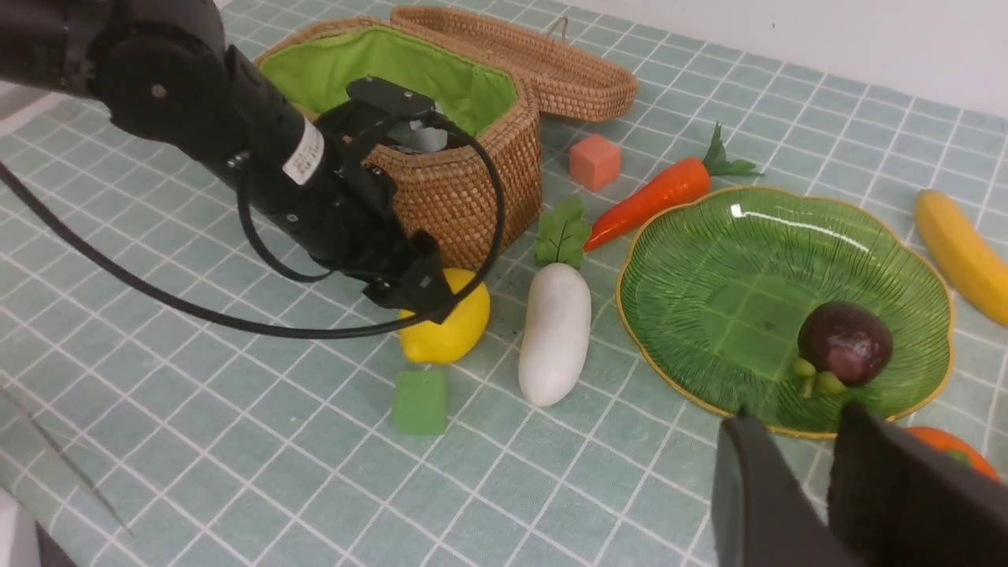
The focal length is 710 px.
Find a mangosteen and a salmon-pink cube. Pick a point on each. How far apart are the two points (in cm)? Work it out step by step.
Mangosteen: pixel (845, 337), depth ≈ 50.9 cm
Salmon-pink cube: pixel (593, 152), depth ≈ 69.6 cm
Gap in the image plane ≈ 23.3 cm
Depth gap = 69.6 − 50.9 = 18.7 cm
Total distance = √(gap in the image plane² + depth gap²) = √(23.3² + 18.7²) = 29.9 cm
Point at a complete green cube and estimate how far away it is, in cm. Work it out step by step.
Position in the image: (421, 387)
Opposite edges: (420, 371), (420, 435)
Size in pixels = 435 − 371 = 64 px
True size ≈ 4.7 cm
Distance = focal length × true size ÷ size in pixels = 710 × 4.7 ÷ 64 = 52.1 cm
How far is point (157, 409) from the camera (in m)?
0.56
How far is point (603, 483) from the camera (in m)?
0.51
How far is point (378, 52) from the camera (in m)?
0.70
